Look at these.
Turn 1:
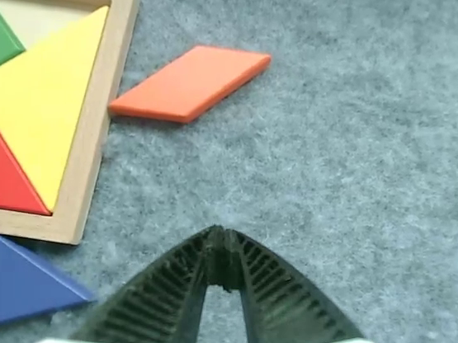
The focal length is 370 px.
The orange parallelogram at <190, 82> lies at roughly 16.5 cm from the camera.
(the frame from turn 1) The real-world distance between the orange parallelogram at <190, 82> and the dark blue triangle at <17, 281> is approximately 10.5 cm.
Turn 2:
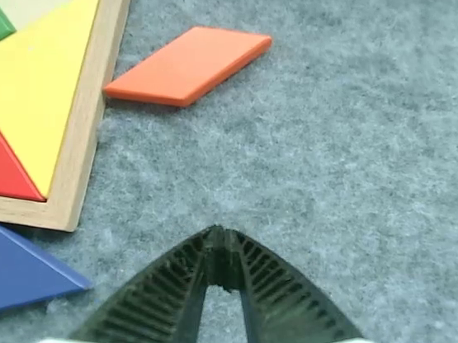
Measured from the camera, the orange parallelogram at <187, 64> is 15.9 cm away.
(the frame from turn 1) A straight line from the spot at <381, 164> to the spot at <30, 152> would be 15.0 cm long.
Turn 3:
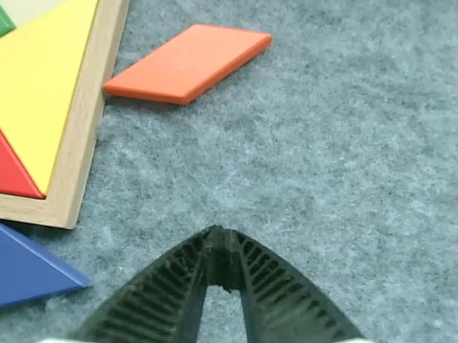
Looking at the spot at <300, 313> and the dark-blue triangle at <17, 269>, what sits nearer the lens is the spot at <300, 313>.
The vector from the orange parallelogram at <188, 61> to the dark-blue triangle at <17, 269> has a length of 10.5 cm.
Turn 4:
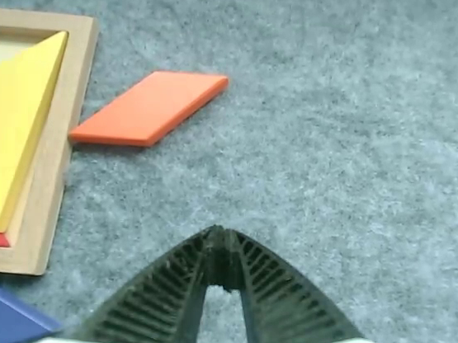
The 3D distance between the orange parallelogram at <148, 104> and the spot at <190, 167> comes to 3.4 cm.
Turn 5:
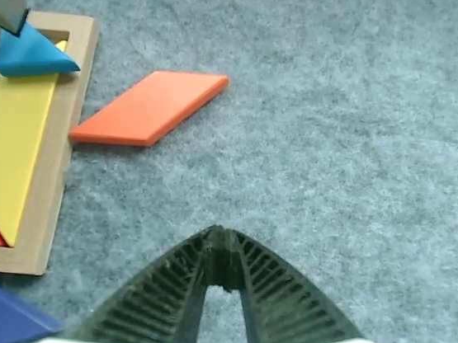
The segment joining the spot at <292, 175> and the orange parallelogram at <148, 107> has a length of 7.2 cm.
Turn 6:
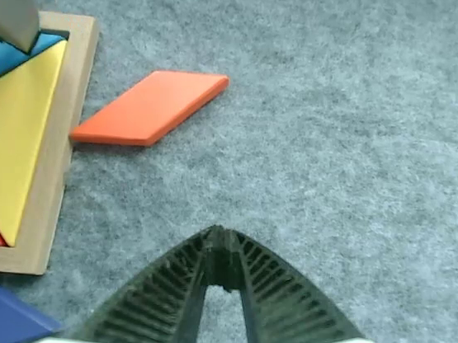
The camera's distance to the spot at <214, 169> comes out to 17.1 cm.
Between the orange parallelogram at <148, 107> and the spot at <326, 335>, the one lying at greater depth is the orange parallelogram at <148, 107>.
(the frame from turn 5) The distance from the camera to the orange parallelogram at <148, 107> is 17.0 cm.
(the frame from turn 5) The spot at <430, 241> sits 16.1 cm from the camera.
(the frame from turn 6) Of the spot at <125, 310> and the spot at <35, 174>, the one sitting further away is the spot at <35, 174>.
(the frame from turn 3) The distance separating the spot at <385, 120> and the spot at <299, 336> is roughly 11.5 cm.
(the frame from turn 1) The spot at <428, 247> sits 15.7 cm from the camera.
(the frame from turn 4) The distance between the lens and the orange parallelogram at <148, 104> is 17.0 cm.
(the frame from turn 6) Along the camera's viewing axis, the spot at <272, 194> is 16.7 cm out.
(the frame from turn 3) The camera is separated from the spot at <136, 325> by 8.3 cm.
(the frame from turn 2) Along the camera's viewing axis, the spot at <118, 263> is 15.2 cm out.
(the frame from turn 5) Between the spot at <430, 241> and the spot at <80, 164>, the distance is 15.9 cm.
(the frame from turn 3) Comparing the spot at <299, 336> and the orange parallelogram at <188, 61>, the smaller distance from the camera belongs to the spot at <299, 336>.
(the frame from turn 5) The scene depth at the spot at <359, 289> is 15.6 cm.
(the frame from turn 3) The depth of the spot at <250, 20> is 17.3 cm.
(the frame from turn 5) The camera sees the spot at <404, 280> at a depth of 15.6 cm.
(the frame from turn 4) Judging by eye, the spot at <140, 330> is 8.2 cm from the camera.
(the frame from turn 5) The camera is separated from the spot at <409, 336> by 15.0 cm.
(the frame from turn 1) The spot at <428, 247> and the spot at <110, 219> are 13.7 cm apart.
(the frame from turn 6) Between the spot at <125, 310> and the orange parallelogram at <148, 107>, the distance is 10.3 cm.
